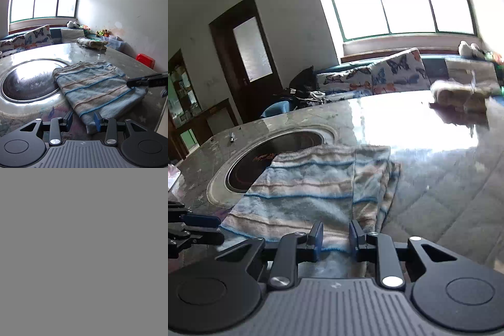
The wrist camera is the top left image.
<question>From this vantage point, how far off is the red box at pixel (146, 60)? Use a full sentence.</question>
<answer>From where the picture was taken, the red box at pixel (146, 60) is about 124.4 centimetres away.</answer>
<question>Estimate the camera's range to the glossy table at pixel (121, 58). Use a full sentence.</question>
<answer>The glossy table at pixel (121, 58) is at a depth of 53.2 centimetres.</answer>
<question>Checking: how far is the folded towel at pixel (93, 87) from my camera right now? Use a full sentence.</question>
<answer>The range from the camera to the folded towel at pixel (93, 87) is 22.9 centimetres.</answer>
